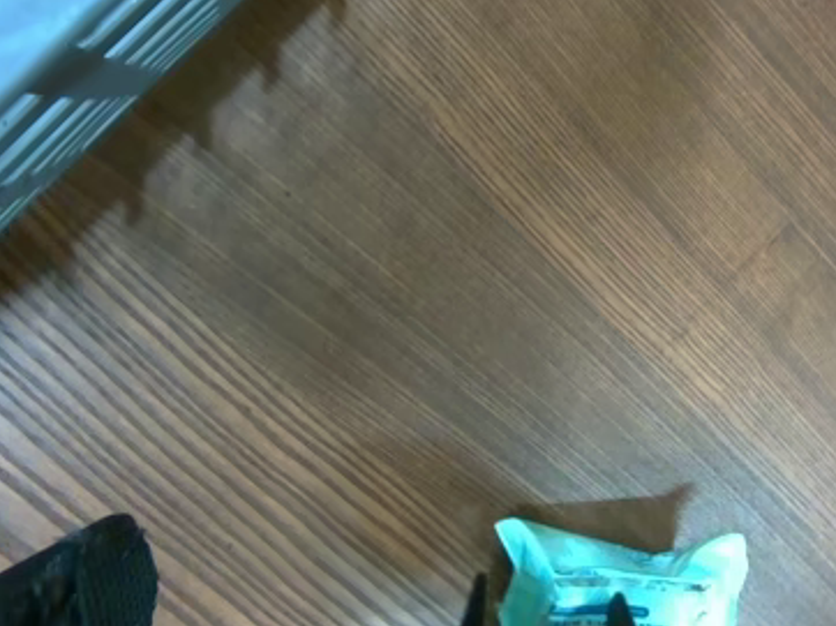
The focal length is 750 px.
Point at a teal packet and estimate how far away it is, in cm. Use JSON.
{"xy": [677, 585], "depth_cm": 35.4}
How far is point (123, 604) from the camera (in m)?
0.089
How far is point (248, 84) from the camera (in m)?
0.297
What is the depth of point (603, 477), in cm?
36.9
